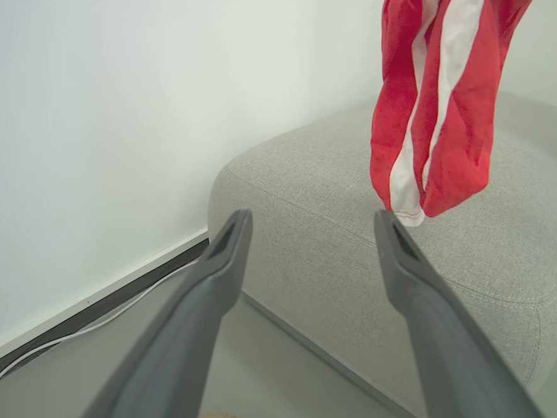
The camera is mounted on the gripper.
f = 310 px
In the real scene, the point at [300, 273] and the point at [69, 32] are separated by 0.444m, point to point.
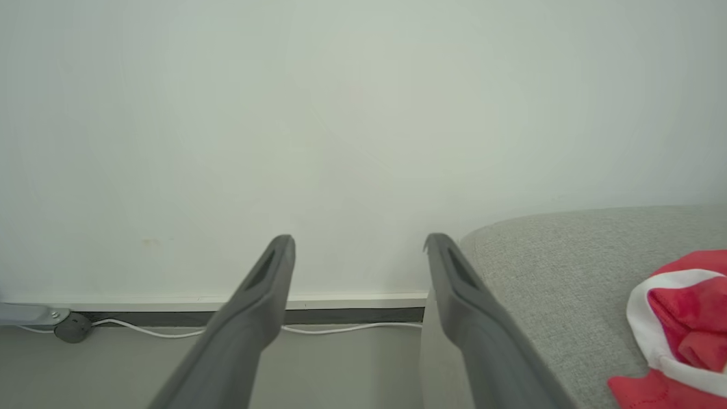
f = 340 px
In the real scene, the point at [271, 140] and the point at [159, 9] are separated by 0.188m, point to point.
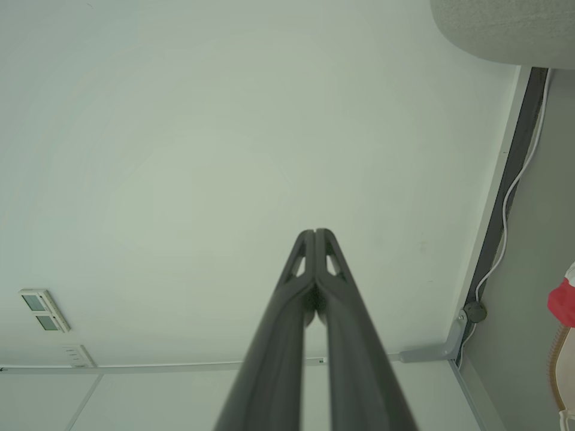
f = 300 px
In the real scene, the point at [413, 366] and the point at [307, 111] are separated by 0.773m, point to point.
